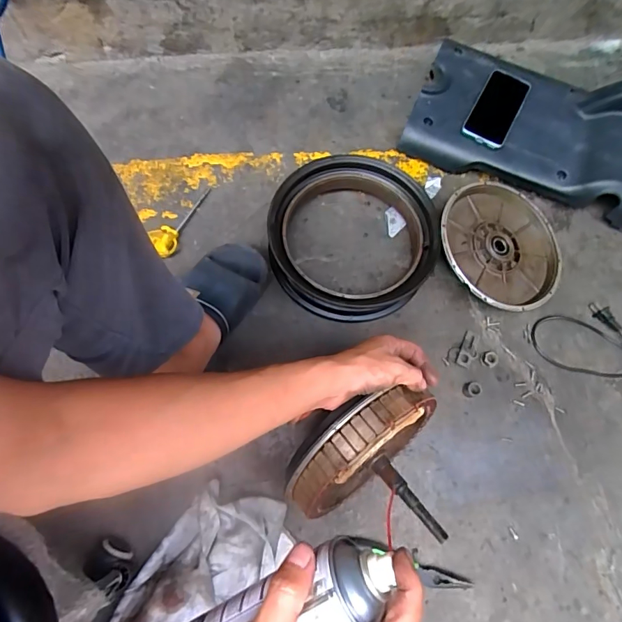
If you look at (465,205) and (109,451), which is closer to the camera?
(109,451)

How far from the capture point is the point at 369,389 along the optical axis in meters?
0.43

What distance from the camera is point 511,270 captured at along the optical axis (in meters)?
0.67

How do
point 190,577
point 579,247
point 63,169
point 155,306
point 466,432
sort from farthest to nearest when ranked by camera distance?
point 579,247, point 466,432, point 190,577, point 155,306, point 63,169

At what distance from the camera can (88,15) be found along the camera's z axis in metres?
0.71

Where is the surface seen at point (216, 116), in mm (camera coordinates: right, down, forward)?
(-174, -357, 771)

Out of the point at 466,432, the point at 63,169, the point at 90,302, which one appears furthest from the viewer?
the point at 466,432

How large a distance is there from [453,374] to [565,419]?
0.18 metres

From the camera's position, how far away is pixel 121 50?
30.55 inches

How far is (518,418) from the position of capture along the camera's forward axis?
639 millimetres

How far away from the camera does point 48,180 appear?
0.702ft

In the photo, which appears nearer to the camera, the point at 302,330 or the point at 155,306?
the point at 155,306

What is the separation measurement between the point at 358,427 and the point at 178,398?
191mm

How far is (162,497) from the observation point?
605 mm

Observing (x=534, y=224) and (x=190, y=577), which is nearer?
(x=190, y=577)

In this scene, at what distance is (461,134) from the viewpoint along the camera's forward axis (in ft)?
2.38

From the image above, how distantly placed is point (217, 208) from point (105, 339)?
418 millimetres

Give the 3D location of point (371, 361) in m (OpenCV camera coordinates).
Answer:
(0.062, 0.052, 0.432)

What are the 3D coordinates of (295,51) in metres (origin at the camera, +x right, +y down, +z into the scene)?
(-0.030, -0.498, 0.807)

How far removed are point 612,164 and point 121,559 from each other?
3.089ft

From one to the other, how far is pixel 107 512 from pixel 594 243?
0.89m

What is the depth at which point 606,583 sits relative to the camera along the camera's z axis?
0.59 m

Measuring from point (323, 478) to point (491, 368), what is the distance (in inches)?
14.17
